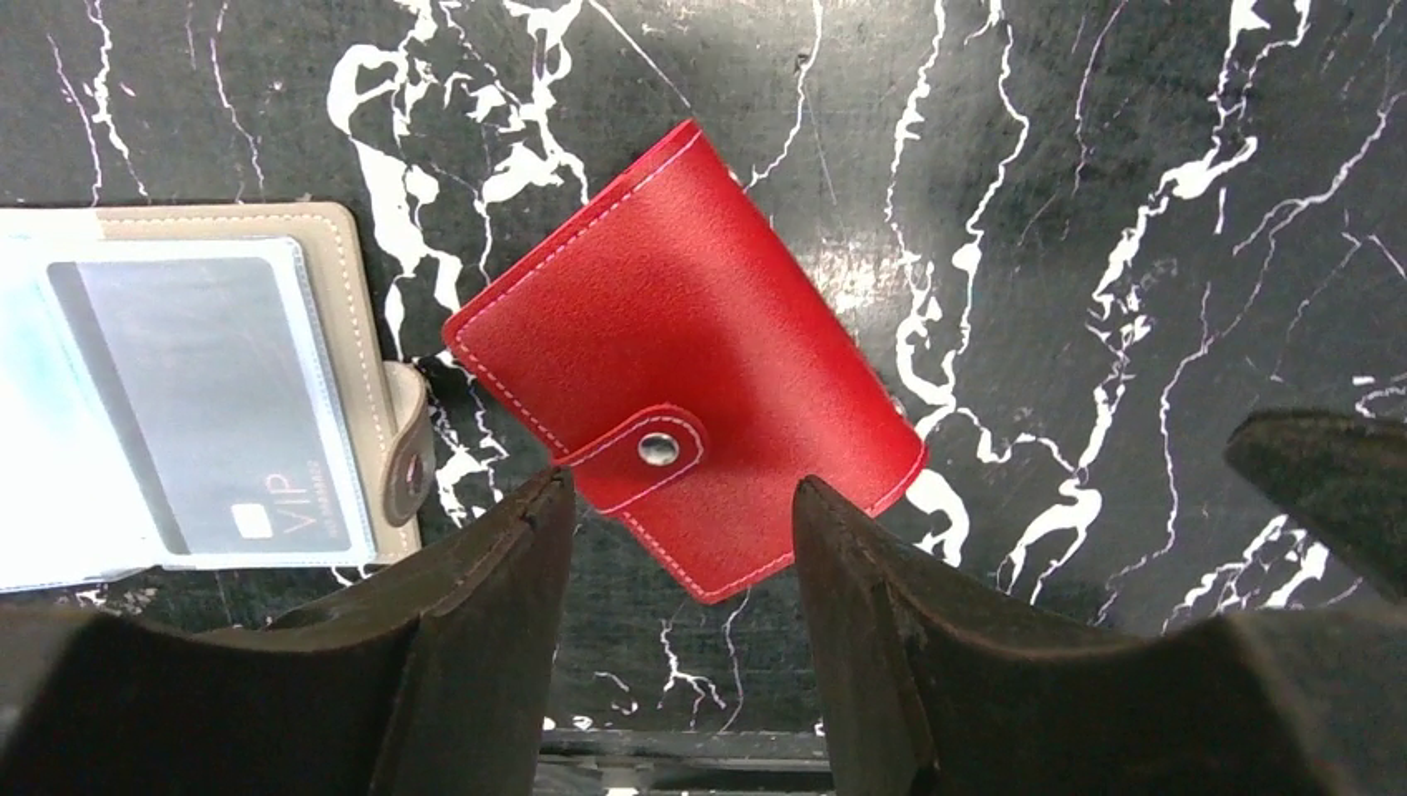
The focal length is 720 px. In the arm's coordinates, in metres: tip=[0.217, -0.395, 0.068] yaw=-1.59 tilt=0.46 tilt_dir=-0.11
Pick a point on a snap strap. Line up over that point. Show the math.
Snap strap: pixel (647, 453)
Where the gripper would land: (676, 440)
Gap right in the image ≈ -0.007 m
Gap up in the image ≈ -0.004 m
Image right, in the arm's axes = (cos(yaw), sin(yaw)) = (cos(-1.59), sin(-1.59)) = (-0.019, -1.000)
Image up, in the arm's axes = (-sin(yaw), cos(yaw)) = (1.000, -0.019)
Move = gap right * image right + gap up * image up = -0.007 * (-0.019, -1.000) + (-0.004) * (1.000, -0.019) = (-0.004, 0.007) m
Target = tip + move = (0.217, -0.395) + (-0.004, 0.007) = (0.213, -0.388) m
Distance to move = sqrt((-0.004)^2 + 0.007^2) = 0.008 m
Lined up to begin with (within 0.02 m)? 0.008 < 0.02, so yes
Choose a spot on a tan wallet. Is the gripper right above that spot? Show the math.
Tan wallet: pixel (216, 417)
Where the gripper would land: (676, 440)
Gap right in the image ≈ -0.120 m
Gap up in the image ≈ -0.001 m
Image right, in the arm's axes = (cos(yaw), sin(yaw)) = (cos(-1.59), sin(-1.59)) = (-0.019, -1.000)
Image up, in the arm's axes = (-sin(yaw), cos(yaw)) = (1.000, -0.019)
Move = gap right * image right + gap up * image up = -0.120 * (-0.019, -1.000) + (-0.001) * (1.000, -0.019) = (0.001, 0.120) m
Target = tip + move = (0.217, -0.395) + (0.001, 0.120) = (0.218, -0.275) m
Distance to move = sqrt(0.001^2 + 0.120^2) = 0.120 m
Lined up (within 0.02 m)? 0.120 >= 0.02, so no
